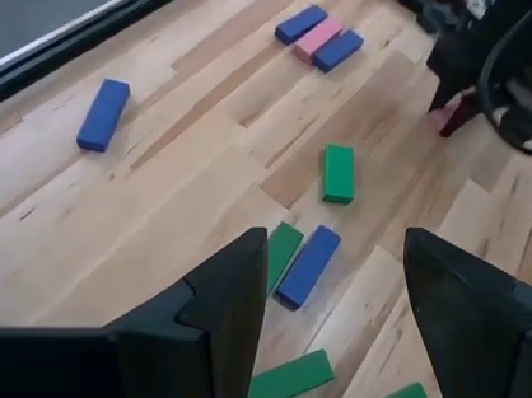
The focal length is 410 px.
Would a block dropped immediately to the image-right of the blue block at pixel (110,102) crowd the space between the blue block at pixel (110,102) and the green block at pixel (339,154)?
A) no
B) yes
B) yes
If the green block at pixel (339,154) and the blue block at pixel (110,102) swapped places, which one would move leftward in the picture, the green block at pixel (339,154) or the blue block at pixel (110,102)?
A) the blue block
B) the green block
B) the green block
